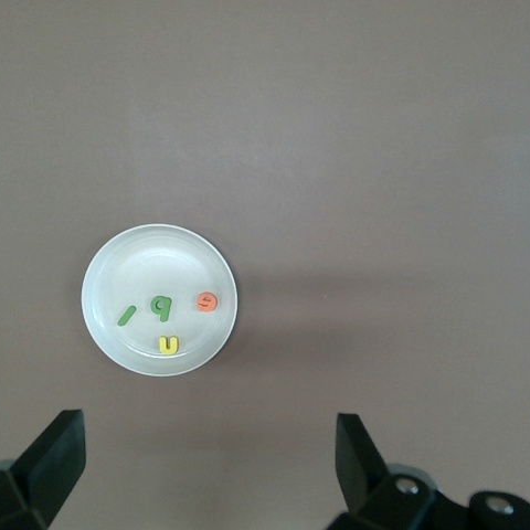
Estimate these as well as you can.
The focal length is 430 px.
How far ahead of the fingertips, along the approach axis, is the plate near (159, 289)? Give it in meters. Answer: Depth-wise, along the approach, the plate near (159, 289) lies in front of the fingers by 0.402 meters.
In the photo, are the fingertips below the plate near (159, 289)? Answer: Yes.
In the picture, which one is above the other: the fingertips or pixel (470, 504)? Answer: The fingertips appear above pixel (470, 504) in the picture.
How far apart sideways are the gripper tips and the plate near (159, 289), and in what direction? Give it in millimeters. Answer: The lateral offset of the plate near (159, 289) from the gripper fingertips is 94 millimeters left.
